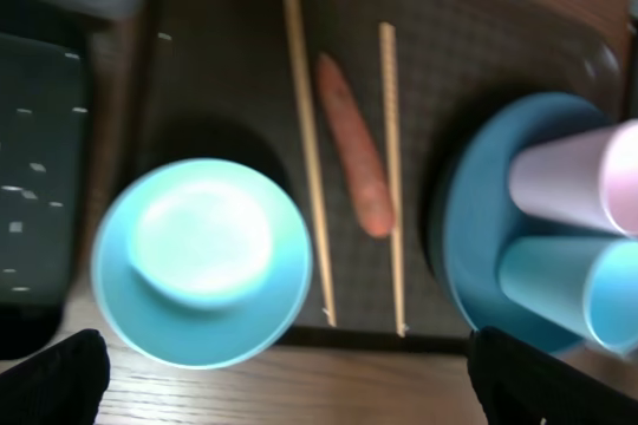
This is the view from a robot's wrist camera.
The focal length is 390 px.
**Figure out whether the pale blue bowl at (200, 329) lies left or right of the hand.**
Left

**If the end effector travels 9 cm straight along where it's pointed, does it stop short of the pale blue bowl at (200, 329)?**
Yes

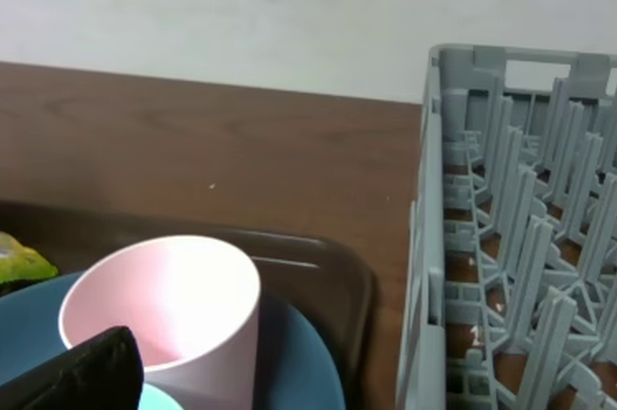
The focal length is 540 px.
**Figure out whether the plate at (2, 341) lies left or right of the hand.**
Left

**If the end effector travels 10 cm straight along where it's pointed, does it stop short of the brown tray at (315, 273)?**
Yes

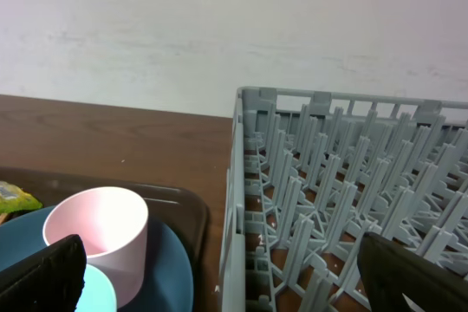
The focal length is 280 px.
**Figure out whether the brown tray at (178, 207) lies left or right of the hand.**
Left

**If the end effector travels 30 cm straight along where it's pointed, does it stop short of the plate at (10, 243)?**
No

